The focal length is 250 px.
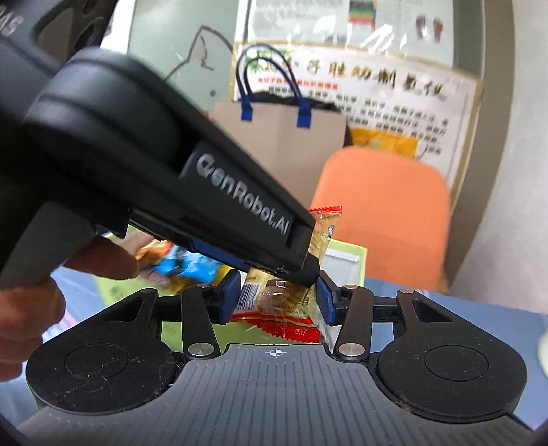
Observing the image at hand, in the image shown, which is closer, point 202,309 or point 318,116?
point 202,309

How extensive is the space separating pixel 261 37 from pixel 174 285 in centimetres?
98.9

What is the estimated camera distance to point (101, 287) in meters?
0.23

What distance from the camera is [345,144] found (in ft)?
2.39

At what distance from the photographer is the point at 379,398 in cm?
4.0

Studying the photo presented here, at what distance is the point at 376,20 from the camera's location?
66.1 centimetres

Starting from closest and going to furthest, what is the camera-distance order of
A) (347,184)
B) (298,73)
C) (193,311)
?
(193,311) < (347,184) < (298,73)

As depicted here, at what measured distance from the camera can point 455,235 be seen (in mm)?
842

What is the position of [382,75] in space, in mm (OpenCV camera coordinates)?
(359, -485, 742)

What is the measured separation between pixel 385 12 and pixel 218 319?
1.01 meters

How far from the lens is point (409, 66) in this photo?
68.5 cm

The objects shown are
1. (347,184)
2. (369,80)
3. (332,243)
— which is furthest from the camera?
(369,80)

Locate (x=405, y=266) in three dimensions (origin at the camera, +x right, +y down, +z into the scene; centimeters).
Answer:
(30.5, 12.3, 56.0)

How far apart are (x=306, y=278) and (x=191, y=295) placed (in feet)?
0.20

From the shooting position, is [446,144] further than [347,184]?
Yes

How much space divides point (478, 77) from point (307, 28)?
0.66 metres

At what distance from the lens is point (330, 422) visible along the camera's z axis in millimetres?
35

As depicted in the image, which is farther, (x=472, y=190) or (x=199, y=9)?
(x=199, y=9)

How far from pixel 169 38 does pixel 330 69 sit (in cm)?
88.7

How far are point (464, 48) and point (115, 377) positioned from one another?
1.05 meters

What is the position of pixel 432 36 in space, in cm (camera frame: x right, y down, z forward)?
(52.5, -61.3, 59.6)

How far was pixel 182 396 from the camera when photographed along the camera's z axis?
39 millimetres

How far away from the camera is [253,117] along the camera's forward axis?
0.73m
